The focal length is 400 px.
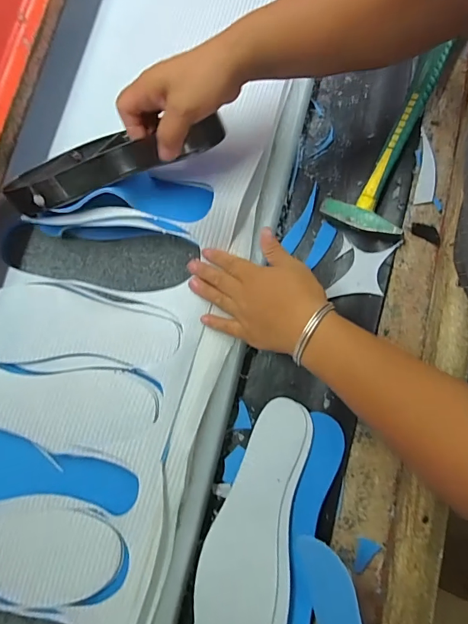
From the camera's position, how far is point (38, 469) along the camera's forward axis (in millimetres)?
480

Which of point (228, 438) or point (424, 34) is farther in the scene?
point (228, 438)

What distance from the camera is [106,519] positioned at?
1.494 ft

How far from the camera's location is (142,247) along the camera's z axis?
1.598 ft

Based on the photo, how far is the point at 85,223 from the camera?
1.502ft

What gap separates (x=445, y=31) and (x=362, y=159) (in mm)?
165

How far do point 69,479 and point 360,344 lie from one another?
34.7cm

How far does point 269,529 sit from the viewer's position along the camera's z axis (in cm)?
43.3

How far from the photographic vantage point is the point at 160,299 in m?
0.461

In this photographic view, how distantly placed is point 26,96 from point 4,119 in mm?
38

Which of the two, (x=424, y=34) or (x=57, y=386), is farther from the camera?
(x=57, y=386)

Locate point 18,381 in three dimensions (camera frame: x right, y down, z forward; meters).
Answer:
(-0.236, 0.074, 0.487)

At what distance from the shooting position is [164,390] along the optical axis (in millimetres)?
449

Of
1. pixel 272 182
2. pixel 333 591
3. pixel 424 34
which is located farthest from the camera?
pixel 272 182

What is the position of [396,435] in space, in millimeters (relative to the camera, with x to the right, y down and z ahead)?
(135, 99, 319)

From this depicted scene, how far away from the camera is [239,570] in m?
0.438

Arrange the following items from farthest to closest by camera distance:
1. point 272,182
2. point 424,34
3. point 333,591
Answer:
point 272,182 → point 333,591 → point 424,34

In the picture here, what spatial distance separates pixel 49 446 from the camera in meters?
0.465

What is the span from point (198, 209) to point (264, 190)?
79 mm

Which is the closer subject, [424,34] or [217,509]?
[424,34]

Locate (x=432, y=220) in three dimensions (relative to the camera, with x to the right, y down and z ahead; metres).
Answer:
(0.229, -0.106, 0.420)

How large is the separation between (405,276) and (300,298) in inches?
5.70

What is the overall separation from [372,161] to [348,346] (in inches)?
10.16
